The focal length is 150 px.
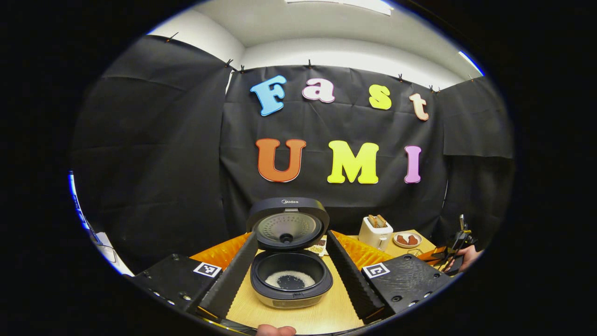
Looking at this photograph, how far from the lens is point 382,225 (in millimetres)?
575

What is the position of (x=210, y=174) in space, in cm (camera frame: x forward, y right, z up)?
(80.8, -54.2, -3.2)

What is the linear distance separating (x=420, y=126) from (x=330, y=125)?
688 millimetres

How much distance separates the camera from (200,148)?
2.405 ft

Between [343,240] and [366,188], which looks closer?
[343,240]

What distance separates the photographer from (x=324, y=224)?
371mm

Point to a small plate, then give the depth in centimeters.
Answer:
(407, 239), 58.8 centimeters

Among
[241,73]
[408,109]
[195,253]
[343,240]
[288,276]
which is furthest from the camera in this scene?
[241,73]

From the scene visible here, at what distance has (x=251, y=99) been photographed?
89.3cm

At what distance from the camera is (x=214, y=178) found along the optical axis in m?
0.841

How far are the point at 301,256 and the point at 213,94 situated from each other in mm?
1096

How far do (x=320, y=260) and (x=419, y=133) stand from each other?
1063 millimetres

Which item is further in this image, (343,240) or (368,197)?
(368,197)

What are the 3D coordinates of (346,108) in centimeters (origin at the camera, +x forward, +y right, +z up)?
(85.2, 31.4, 45.4)

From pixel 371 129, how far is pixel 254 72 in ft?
3.195

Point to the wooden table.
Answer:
(326, 312)

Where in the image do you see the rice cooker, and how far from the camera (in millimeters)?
[292,279], 371 millimeters

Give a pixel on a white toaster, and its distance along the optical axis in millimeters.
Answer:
(375, 232), 521 millimeters

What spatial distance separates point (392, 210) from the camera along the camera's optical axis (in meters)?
0.808

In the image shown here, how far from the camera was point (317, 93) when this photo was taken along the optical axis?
86.4 cm

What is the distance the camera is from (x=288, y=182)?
35.64 inches
